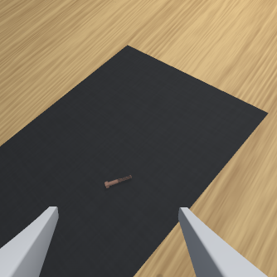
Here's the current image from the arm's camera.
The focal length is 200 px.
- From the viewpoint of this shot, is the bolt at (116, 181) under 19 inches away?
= yes
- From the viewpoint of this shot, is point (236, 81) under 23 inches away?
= yes
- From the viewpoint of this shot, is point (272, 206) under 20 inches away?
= yes
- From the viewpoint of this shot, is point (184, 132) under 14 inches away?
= yes
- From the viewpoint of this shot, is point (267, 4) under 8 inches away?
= no
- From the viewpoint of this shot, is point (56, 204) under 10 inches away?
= yes
